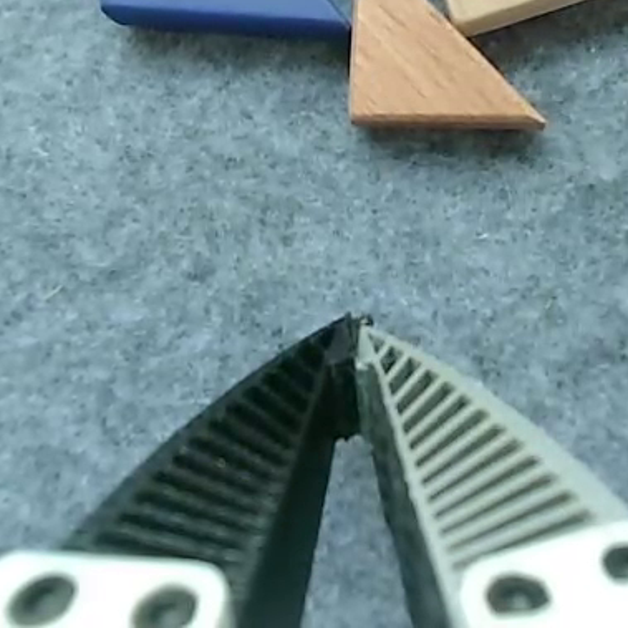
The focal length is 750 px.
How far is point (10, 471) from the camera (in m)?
0.143
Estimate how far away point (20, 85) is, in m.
0.149
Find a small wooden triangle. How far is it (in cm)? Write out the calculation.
Pixel: (418, 77)
Edges: (358, 123), (455, 28)
Span in pixels = √((455 - 358)² + (123 - 28)²) = 136 px
Physical span ≈ 2.3 cm
Distance from the camera = focal length · physical span / span in pixels = 750 · 2.3 / 136 = 12.7 cm
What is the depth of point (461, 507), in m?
0.085
